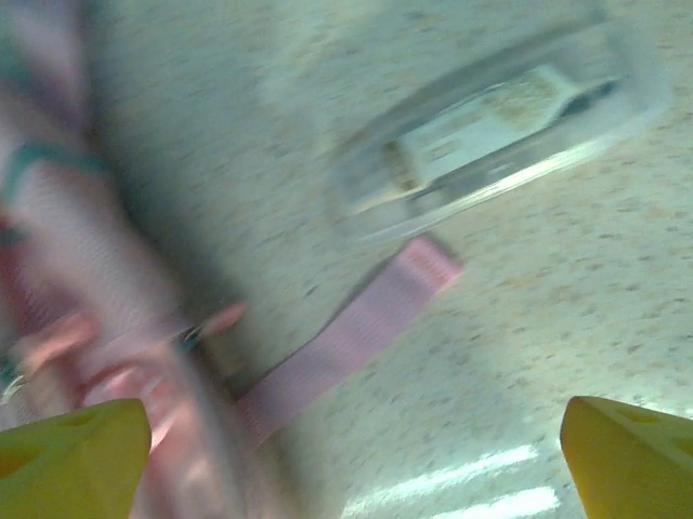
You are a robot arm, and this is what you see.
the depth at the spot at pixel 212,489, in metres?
The depth is 0.179 metres.

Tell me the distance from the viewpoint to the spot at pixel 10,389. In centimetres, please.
About 16.5 centimetres from the camera.

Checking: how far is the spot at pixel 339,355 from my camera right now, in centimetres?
Somewhere near 21.0 centimetres.

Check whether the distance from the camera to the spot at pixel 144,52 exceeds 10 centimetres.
yes

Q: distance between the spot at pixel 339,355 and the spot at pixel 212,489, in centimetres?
Just about 8.0 centimetres.

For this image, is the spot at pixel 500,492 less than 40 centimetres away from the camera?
yes

